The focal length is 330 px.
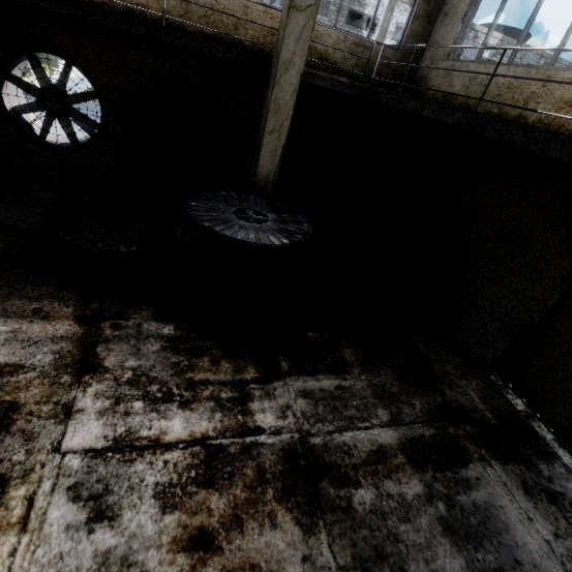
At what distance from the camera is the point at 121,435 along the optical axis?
12.7 feet

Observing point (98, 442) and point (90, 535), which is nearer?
point (90, 535)

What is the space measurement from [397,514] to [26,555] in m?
3.69

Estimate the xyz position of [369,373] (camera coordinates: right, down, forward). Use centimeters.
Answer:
(142, 148, 572)

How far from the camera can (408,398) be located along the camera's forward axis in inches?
215

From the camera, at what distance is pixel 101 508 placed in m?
3.28

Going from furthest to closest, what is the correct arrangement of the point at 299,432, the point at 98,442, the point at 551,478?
the point at 551,478
the point at 299,432
the point at 98,442

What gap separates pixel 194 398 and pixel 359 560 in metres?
2.56

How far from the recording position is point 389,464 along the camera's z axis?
175 inches

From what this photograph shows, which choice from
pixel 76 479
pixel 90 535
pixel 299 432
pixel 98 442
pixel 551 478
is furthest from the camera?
pixel 551 478

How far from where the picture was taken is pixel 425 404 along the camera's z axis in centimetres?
546

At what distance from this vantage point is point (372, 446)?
4599mm

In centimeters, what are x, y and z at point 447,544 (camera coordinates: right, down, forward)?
(179, 287, 383)

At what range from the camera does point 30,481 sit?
10.8ft

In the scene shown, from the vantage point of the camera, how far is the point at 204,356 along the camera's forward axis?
202 inches

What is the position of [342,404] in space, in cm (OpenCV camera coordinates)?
(84, 177, 504)

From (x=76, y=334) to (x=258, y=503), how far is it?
136 inches

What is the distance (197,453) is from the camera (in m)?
3.93

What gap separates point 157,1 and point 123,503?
891 centimetres

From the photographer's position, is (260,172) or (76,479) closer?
(76,479)

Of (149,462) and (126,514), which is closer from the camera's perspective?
(126,514)

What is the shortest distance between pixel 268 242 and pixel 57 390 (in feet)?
10.9

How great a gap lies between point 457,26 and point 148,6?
6945 millimetres
